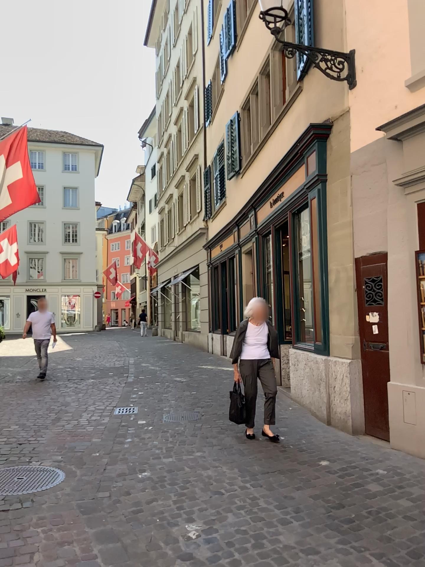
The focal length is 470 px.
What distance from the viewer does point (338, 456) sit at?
4.27 meters

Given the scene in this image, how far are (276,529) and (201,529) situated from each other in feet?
1.57

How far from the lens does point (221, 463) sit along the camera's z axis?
4230mm

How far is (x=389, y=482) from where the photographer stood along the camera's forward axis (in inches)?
142

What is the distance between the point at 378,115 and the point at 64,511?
4502mm

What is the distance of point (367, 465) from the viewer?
400 cm

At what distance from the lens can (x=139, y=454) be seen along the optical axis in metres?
4.54

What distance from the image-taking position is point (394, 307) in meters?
4.49

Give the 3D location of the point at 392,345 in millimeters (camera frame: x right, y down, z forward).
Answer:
(1705, 608, 4508)

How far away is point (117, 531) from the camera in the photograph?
3039 mm

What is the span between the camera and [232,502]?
340cm

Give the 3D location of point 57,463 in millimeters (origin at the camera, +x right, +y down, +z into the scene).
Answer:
(-1421, 1650, 4301)

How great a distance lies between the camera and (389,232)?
15.0 ft

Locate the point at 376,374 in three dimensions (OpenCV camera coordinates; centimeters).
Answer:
(163, 93, 473)
